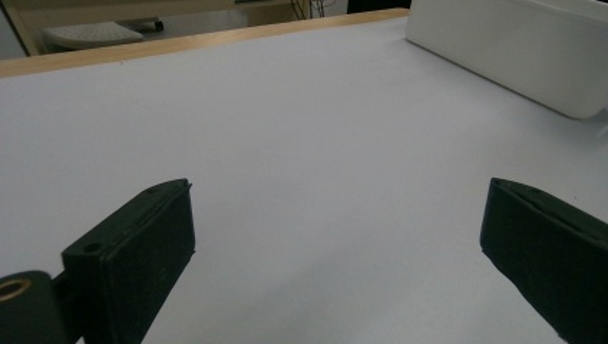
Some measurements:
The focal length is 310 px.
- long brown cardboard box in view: N
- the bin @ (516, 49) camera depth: 35.2 cm
